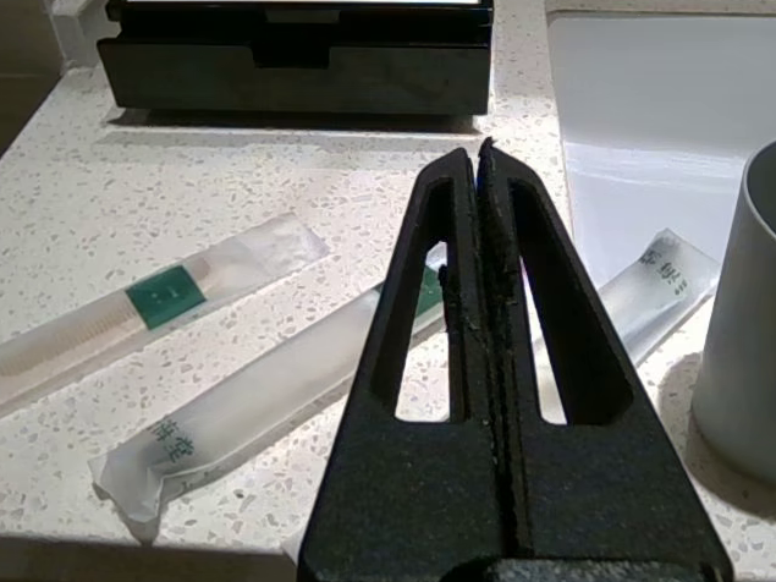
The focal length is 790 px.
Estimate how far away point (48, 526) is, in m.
0.28
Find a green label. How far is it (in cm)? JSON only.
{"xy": [168, 294], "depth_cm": 35.8}
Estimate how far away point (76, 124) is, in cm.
46.6
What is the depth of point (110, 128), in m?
0.46
